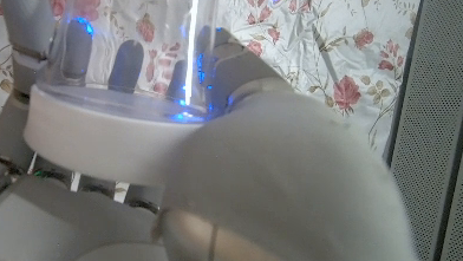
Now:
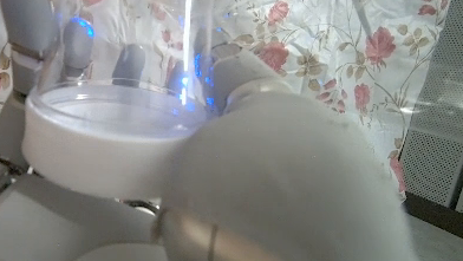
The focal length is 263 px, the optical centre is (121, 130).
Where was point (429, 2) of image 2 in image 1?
[387, 59]
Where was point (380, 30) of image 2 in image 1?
[346, 78]
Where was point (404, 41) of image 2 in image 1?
[368, 91]
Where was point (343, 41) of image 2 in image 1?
[312, 84]
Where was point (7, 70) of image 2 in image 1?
out of view
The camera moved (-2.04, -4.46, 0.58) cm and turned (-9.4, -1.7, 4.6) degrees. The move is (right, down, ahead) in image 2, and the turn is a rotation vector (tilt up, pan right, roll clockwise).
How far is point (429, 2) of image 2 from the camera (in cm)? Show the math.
In image 1: (387, 59)
Lens distortion: small, but non-square pixels can throw off triangulation
Depth by eye ≈ 46.3 cm
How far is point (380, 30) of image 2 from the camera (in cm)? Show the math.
In image 1: (346, 78)
Lens distortion: small, but non-square pixels can throw off triangulation
Depth by eye ≈ 46.2 cm
